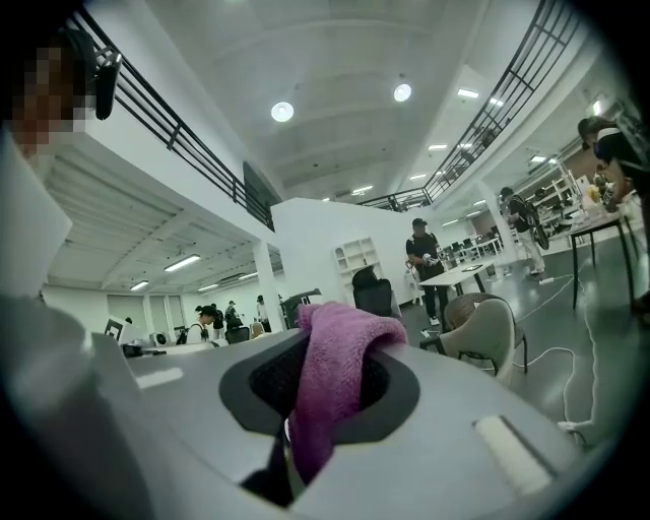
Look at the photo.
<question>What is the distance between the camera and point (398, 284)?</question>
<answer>about 3.6 m</answer>
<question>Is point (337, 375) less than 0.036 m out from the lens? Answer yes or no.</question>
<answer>no</answer>
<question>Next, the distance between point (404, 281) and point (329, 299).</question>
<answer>about 1.9 m</answer>
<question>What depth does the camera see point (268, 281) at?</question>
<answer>about 3.1 m</answer>
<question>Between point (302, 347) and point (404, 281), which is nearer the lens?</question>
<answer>point (302, 347)</answer>
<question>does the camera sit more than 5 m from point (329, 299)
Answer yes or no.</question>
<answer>no</answer>
